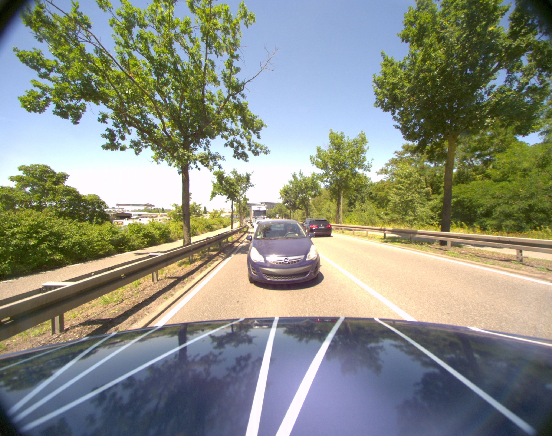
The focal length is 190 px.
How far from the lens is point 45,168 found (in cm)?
1123

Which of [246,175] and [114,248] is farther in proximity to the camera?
[246,175]

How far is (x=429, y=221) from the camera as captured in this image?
62.5 ft

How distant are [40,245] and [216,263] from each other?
488 cm

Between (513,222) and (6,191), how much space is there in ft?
95.0

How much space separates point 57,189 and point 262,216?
83.1ft

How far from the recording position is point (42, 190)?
36.5ft

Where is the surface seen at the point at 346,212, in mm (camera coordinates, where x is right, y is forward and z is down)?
(14367, 40244, -1679)

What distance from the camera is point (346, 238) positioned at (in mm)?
13957

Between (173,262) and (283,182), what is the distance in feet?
134

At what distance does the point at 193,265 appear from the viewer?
652 centimetres

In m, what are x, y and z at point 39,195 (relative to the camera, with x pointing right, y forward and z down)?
(-13.38, 10.93, -1.38)

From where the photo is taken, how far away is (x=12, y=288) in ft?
14.4

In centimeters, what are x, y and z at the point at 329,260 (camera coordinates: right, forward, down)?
(194, 716, 149)

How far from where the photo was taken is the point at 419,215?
20.5 meters

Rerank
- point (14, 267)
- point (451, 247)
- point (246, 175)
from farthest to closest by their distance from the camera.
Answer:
1. point (246, 175)
2. point (451, 247)
3. point (14, 267)

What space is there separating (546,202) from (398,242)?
352 inches

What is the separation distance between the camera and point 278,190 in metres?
44.1

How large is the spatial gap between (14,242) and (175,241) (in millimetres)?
8104

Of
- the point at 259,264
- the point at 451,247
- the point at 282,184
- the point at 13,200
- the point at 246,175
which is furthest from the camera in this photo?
the point at 282,184

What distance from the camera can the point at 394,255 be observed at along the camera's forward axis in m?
7.59

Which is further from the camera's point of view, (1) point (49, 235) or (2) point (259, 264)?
(1) point (49, 235)

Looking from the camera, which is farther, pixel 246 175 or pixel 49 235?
pixel 246 175
